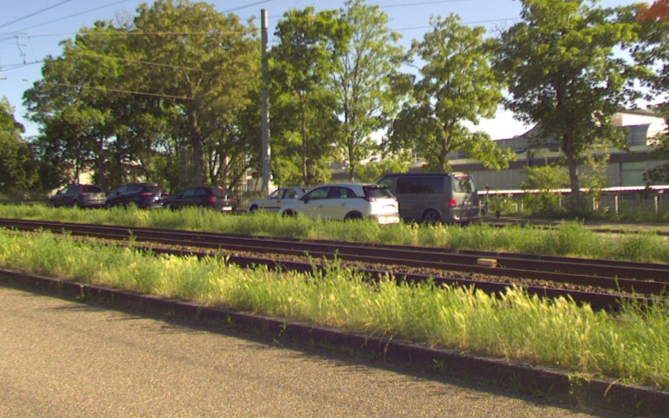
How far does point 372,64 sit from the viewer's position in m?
40.6

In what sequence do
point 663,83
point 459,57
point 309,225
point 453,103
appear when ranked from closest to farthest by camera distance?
point 309,225 < point 663,83 < point 453,103 < point 459,57

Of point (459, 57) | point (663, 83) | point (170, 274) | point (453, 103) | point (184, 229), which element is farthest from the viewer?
point (459, 57)

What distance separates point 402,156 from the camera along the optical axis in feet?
135

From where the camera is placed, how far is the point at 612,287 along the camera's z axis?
379 inches

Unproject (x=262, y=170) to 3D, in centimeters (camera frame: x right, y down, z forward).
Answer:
(-469, -246, 4397)

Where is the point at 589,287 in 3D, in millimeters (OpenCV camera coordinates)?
(3710, 1096, 9904)

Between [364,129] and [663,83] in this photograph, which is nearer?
[663,83]

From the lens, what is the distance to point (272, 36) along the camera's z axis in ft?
120

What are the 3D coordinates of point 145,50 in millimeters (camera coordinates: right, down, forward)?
(-11979, -9813, 42760)

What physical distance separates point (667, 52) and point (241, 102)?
28582 millimetres

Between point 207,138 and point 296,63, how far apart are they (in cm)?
1105

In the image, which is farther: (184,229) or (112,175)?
(112,175)

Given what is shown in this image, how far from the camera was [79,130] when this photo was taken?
49.2m

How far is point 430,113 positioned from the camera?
35.6 metres

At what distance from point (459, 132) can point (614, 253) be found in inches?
940

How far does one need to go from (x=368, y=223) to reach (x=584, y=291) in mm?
7611

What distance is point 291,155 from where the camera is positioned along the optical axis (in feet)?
144

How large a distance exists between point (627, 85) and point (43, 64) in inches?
1506

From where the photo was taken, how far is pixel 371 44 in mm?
37271

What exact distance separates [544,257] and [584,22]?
1755 centimetres

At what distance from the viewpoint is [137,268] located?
8.31 metres
